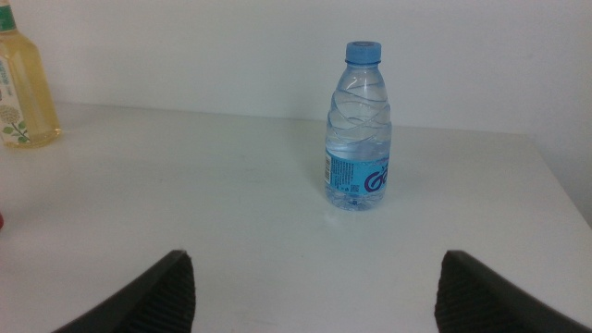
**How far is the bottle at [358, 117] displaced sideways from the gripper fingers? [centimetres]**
About 4.9 cm to the right, I think.

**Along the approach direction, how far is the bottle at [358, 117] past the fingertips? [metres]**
Around 0.272 m forward.

